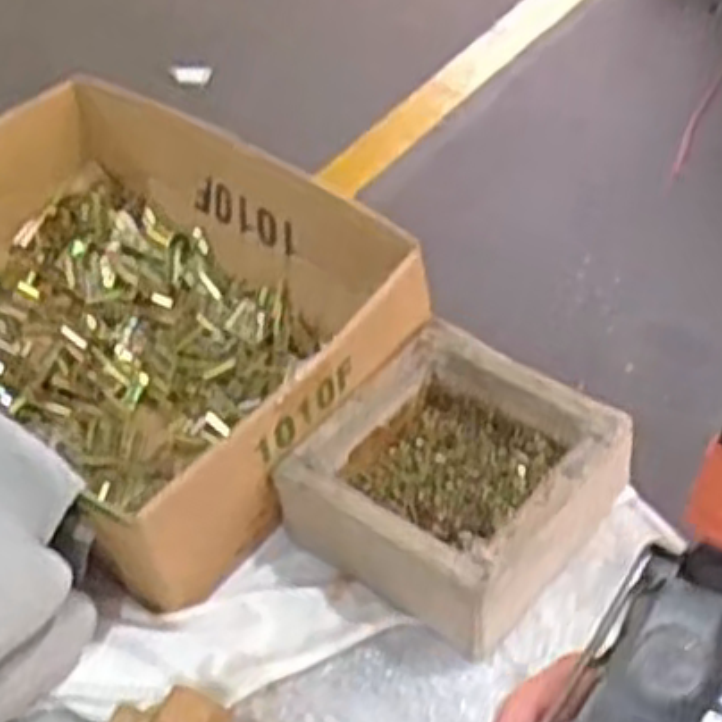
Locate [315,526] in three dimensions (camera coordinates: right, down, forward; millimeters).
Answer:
(-29, 105, 789)

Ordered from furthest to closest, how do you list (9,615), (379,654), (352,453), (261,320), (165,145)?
(165,145), (261,320), (352,453), (379,654), (9,615)

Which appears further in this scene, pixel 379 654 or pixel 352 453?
pixel 352 453

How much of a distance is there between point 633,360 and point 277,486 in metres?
1.253

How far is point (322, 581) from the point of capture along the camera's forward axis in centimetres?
79.8

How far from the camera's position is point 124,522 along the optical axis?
0.734 m

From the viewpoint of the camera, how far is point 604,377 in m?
1.941

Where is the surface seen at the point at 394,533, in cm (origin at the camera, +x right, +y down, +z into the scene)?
(2.0, 10.4, 74.3)

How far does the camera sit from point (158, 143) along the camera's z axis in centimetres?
109.8

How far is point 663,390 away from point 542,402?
1.147m

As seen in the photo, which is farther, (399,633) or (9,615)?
(399,633)

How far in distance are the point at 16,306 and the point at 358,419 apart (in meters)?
0.351

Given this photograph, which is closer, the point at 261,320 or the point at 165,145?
the point at 261,320

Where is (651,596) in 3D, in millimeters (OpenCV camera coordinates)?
(89, 72, 371)

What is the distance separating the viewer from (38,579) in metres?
0.703

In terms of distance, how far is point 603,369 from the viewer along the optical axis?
1945 millimetres

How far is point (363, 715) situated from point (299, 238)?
39.2cm

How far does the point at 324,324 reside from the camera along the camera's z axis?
0.976 m

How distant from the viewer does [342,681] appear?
0.754 m

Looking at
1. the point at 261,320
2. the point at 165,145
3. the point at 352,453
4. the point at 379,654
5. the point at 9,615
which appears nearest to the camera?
the point at 9,615

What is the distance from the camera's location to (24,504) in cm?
73.3

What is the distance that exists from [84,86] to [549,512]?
58.3 cm

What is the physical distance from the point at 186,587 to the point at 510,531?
207 millimetres
